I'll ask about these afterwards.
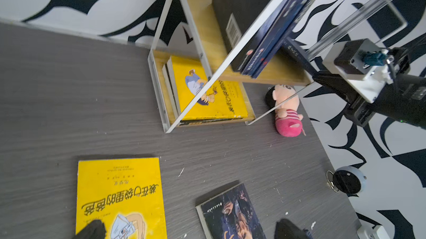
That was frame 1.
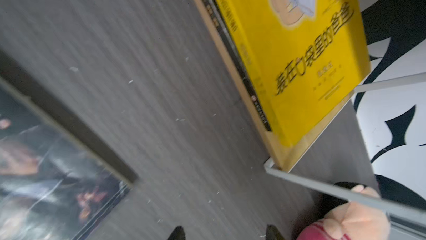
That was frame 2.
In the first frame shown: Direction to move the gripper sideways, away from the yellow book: right.
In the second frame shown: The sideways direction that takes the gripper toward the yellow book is right.
